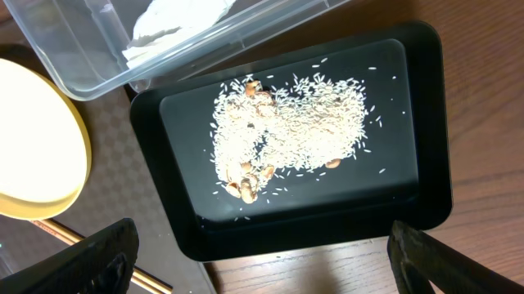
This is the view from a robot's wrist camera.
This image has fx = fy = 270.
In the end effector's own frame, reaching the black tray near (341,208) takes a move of 8.9 cm to the right, 11.4 cm down and 16.7 cm forward.
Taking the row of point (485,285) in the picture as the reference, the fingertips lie above it.
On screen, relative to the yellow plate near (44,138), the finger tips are lower.
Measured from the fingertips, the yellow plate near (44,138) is 32.9 cm away.
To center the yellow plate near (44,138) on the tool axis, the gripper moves 25.1 cm to the left and 4.8 cm down.
